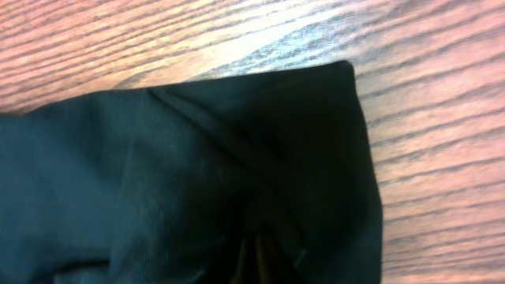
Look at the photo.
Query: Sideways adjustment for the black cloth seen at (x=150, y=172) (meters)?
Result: Left by 0.053 m.
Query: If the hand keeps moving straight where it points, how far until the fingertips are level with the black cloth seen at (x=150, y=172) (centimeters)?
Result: About 4.4 cm.
